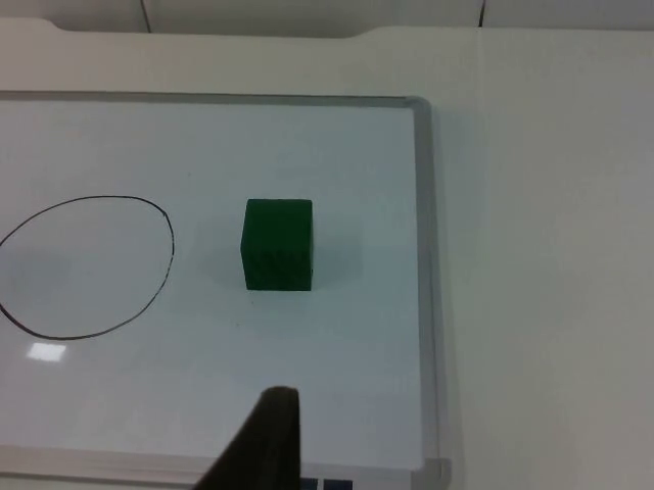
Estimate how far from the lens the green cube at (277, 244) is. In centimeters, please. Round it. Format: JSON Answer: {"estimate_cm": 43}
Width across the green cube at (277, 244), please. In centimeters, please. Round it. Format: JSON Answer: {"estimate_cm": 5}
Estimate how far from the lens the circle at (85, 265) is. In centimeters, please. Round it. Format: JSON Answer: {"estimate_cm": 50}
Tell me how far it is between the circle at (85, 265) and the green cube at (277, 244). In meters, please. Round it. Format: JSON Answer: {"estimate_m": 0.17}
